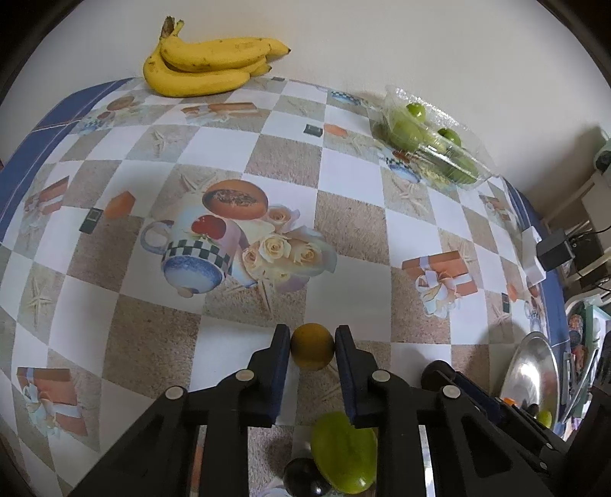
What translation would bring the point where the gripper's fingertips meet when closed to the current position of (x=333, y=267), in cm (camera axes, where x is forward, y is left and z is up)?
(4.3, -1.8, 3.6)

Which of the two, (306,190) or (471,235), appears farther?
(471,235)

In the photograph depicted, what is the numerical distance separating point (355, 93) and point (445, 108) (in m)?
0.170

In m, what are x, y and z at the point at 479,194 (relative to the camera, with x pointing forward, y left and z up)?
(0.300, -0.280, 0.124)

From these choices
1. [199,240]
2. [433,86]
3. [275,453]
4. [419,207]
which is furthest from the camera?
[433,86]

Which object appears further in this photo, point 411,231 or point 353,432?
point 411,231

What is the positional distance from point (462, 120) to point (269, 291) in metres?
0.465

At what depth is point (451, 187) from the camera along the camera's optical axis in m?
0.274

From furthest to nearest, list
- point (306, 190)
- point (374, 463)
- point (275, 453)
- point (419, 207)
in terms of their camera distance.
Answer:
point (419, 207) → point (306, 190) → point (275, 453) → point (374, 463)

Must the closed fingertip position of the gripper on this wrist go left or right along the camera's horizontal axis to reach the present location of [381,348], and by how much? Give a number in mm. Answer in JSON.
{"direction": "right", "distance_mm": 53}

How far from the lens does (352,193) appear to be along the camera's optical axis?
210 mm

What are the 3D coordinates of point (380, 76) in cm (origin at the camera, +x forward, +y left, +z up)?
(28.0, -11.8, 32.2)

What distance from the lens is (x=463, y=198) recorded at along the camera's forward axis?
0.894 ft

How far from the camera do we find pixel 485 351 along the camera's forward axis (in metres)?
0.183

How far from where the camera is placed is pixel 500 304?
0.214 m

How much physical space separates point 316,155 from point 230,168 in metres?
0.088

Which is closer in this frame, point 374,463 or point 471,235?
point 374,463

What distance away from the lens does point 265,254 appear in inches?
6.44

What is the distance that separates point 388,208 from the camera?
8.45 inches

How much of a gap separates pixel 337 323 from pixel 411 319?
6.6 centimetres

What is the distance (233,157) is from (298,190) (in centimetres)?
7.0

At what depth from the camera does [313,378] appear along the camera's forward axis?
14.0 cm

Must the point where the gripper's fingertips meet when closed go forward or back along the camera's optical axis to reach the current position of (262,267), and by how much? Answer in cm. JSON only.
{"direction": "forward", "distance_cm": 3.0}

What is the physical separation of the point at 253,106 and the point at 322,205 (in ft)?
0.575

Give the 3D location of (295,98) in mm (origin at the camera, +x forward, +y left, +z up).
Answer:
(268, 20, 241)

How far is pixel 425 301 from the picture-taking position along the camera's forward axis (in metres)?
0.185

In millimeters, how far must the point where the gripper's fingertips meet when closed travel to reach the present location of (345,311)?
42
